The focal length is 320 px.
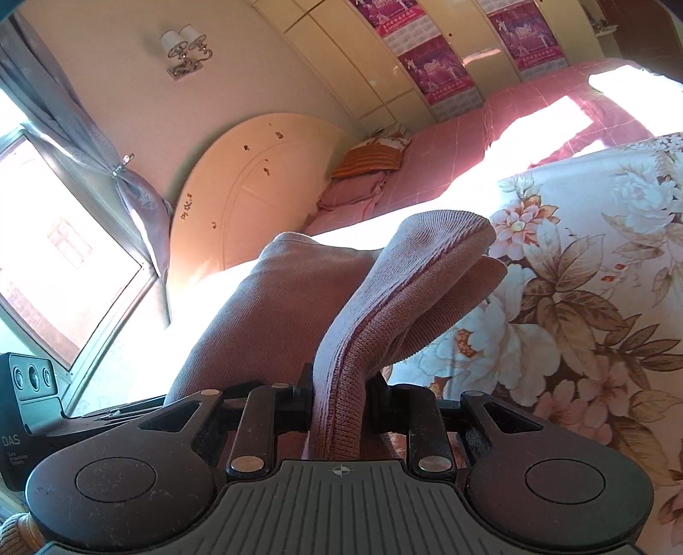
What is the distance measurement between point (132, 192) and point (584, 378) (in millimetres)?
1240

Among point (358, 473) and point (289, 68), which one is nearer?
point (358, 473)

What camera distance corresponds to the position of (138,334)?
0.95m

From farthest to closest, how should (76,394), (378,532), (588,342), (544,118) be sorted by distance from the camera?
(544,118) > (76,394) > (588,342) > (378,532)

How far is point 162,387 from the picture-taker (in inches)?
21.88

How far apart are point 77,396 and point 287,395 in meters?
1.11

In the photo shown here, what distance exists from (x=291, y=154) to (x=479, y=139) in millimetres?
955

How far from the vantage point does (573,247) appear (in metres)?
0.22

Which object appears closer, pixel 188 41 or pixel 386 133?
pixel 188 41

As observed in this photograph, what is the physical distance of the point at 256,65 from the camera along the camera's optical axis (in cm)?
155.0

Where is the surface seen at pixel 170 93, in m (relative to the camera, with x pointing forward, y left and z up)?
(1.130, 0.815, 0.960)

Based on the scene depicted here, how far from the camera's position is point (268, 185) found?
4.669ft

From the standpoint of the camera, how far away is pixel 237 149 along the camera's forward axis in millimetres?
1316

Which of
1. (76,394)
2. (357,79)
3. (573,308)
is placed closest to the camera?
(573,308)

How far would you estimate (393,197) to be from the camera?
1284 mm

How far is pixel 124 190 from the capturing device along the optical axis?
2.913 feet

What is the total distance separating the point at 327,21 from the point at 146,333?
223.6 cm

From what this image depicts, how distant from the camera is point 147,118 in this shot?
1.04 meters

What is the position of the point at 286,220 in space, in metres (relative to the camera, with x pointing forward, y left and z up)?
(1.470, 0.264, 0.356)

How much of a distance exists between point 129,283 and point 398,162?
4.445 ft

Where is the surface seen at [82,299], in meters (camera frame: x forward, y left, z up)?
(0.839, 0.908, -0.013)

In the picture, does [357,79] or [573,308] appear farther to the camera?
[357,79]

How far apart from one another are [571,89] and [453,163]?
2.226 feet
